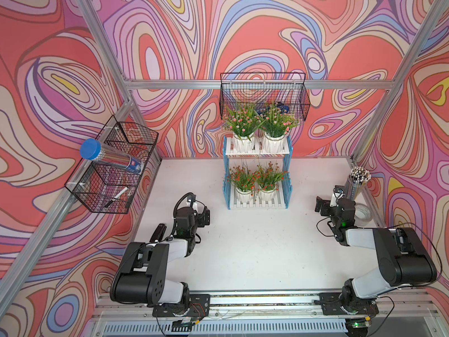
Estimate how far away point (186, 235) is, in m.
0.725
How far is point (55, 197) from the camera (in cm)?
60.0
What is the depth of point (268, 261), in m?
0.855
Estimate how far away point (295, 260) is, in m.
0.859
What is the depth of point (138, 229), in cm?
95.2
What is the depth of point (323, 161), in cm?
124.5
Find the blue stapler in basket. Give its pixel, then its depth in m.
(283, 107), 0.873 m
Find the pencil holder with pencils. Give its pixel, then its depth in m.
(359, 176), 0.900 m
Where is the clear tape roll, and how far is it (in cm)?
(362, 213), 98.7 cm
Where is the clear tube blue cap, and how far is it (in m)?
(91, 149), 0.638 m
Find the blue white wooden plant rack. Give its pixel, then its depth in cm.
(259, 178), 92.8 cm
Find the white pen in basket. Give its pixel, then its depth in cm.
(125, 189), 76.2 cm
